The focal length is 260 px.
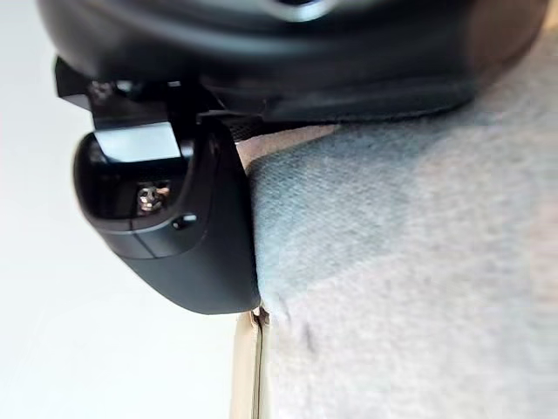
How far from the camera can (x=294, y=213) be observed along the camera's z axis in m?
0.059

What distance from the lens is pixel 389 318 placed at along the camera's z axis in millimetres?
45

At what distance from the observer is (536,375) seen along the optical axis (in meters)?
0.033

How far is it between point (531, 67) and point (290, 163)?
0.045 meters

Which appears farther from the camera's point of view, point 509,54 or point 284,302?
point 284,302

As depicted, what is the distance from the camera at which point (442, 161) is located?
4.5cm

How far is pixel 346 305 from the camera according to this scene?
1.96 inches

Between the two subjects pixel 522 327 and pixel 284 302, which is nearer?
pixel 522 327

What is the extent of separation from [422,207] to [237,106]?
0.123 feet

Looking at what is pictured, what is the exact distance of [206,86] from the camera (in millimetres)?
42

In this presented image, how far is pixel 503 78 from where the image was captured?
4.2 cm

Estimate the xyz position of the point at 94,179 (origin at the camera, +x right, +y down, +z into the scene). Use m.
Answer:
(-0.034, -0.006, 0.046)

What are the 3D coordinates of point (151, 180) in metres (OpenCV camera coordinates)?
(-0.025, -0.006, 0.049)

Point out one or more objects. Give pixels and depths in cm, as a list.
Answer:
- cloth [418, 289]: 4.3 cm

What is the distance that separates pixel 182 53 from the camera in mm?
36

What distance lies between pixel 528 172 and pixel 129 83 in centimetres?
6.7

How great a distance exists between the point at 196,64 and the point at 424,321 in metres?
0.052
